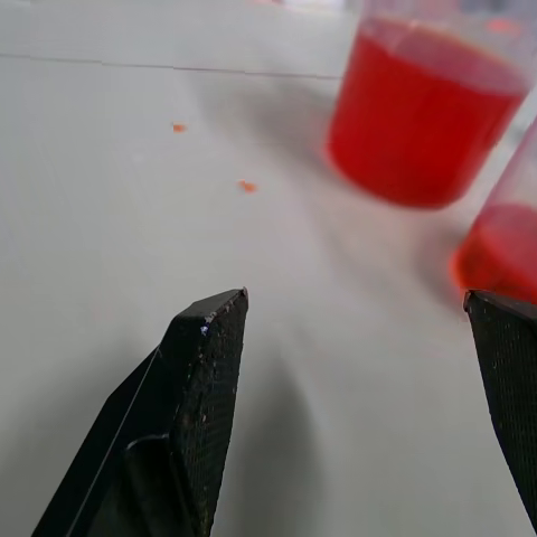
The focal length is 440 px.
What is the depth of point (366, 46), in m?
0.208
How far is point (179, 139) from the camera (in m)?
0.230
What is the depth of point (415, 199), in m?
0.227
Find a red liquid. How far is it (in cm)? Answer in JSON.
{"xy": [426, 103], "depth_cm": 19.7}
